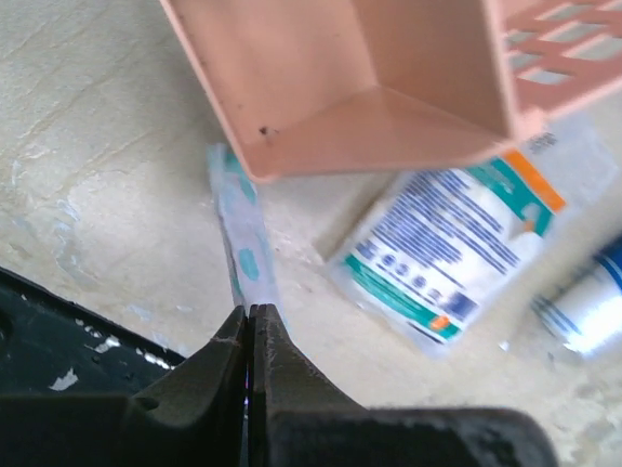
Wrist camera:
Give the 3D distance separating the surface at (84, 325) and the surface at (396, 56).
(a) 50 mm
(b) 310 mm
(c) 169 mm
(d) 92 mm
Answer:
c
Which would the camera see as farther away: the surface at (442, 298) or the surface at (58, 266)?
(a) the surface at (442, 298)
(b) the surface at (58, 266)
Answer:
a
camera to the surface at (173, 360) distance pls
(a) 222 mm
(b) 103 mm
Answer:
a
